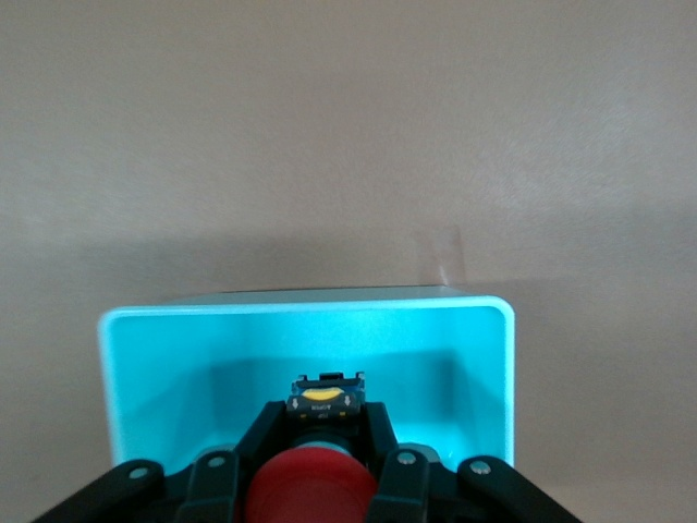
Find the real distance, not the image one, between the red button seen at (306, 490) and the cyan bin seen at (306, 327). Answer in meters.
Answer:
approximately 0.12 meters
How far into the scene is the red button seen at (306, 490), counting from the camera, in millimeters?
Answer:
approximately 98 millimeters
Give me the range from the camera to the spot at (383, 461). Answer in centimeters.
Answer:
approximately 11 centimeters
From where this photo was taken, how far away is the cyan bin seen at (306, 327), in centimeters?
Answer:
approximately 21 centimeters
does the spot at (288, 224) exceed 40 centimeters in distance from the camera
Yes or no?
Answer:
no
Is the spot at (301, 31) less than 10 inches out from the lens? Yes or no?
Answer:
yes
